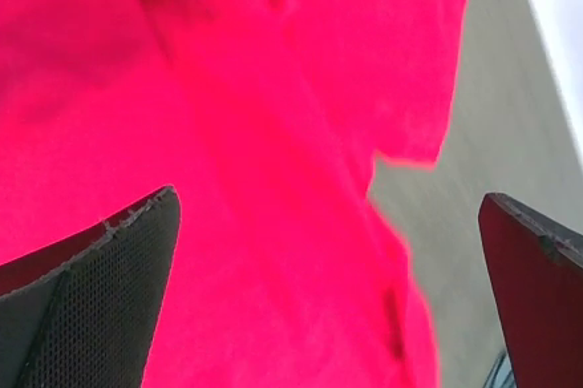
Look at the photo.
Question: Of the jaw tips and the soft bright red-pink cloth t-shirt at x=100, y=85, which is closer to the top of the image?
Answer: The soft bright red-pink cloth t-shirt at x=100, y=85.

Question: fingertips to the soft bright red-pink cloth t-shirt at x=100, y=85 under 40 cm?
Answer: Yes.

